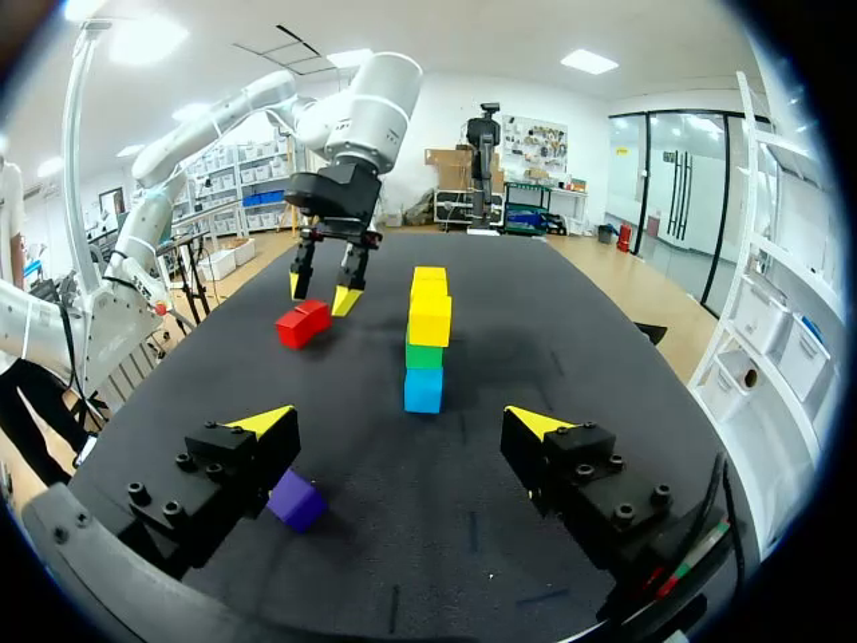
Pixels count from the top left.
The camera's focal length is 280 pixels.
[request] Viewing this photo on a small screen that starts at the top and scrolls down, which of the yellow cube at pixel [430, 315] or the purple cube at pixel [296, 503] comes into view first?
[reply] the yellow cube
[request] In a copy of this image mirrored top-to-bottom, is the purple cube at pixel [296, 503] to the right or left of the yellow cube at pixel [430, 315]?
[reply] left
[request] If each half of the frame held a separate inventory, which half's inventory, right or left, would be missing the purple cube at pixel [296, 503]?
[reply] right
